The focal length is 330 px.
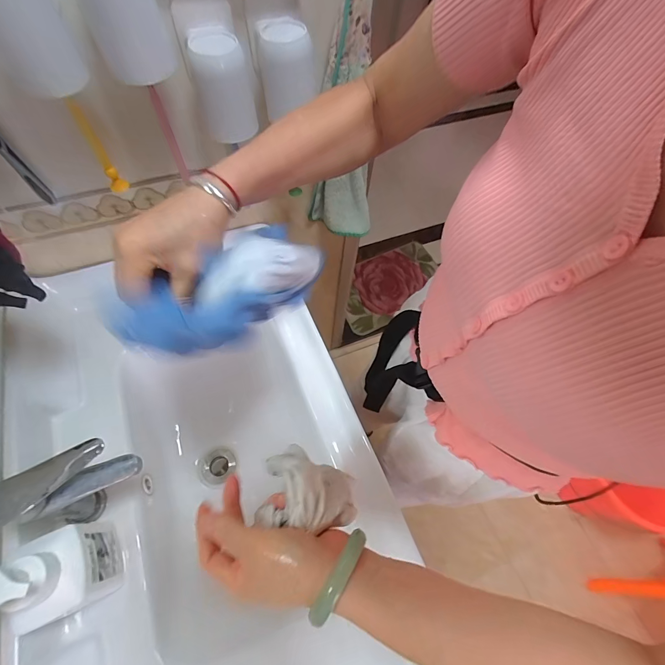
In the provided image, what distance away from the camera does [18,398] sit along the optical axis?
0.487m

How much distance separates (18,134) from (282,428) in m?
0.555

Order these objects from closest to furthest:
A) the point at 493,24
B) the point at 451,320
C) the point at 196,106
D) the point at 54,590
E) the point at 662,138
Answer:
the point at 662,138 < the point at 493,24 < the point at 451,320 < the point at 54,590 < the point at 196,106

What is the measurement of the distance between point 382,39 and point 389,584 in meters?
0.654

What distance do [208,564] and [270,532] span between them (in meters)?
0.068

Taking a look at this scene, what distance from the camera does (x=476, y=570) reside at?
44.64 inches

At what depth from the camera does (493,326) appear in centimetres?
23.2

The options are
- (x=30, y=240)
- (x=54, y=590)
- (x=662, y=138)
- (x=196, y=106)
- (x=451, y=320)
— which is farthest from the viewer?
(x=30, y=240)

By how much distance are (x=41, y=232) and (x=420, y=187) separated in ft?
5.990

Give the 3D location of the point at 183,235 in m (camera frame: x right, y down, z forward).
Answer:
(-0.120, -0.078, 0.267)

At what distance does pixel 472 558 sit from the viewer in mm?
1158

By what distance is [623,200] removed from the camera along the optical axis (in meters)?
0.163

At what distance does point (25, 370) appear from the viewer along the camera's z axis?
1.622ft

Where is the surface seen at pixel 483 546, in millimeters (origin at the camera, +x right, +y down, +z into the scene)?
(540, 763, 1185)

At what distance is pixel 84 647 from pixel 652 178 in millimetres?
677

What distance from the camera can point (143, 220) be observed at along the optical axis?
256 millimetres

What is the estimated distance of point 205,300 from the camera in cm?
27.4

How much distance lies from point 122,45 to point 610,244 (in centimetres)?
51.8

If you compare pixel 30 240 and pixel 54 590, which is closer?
pixel 54 590

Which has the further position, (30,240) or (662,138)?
(30,240)

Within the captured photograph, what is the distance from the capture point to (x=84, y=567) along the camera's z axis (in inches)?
14.28

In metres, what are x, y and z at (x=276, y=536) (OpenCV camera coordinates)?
(-0.043, 0.155, 0.252)

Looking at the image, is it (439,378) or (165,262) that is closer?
(165,262)
